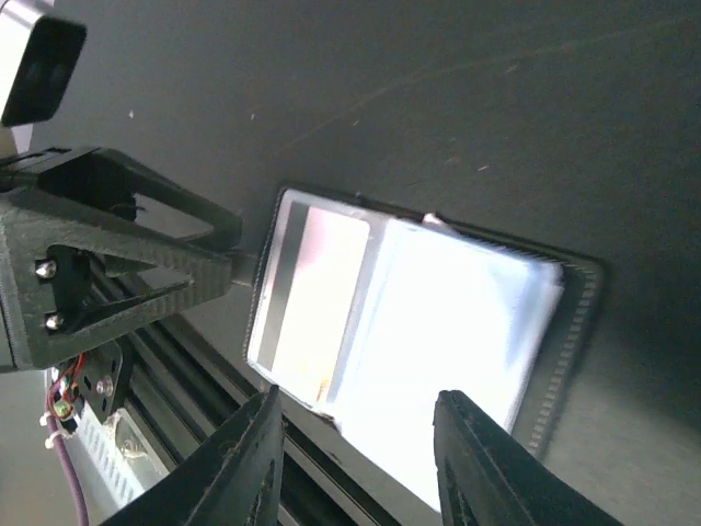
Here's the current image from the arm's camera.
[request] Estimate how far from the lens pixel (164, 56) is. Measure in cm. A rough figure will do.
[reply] 31cm
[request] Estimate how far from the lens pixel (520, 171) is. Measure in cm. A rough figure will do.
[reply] 15cm
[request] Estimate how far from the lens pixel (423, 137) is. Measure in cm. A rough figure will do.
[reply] 18cm
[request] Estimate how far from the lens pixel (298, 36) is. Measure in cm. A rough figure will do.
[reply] 23cm
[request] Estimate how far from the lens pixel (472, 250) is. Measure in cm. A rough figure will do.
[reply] 15cm
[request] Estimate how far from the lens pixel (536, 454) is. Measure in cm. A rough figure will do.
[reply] 14cm
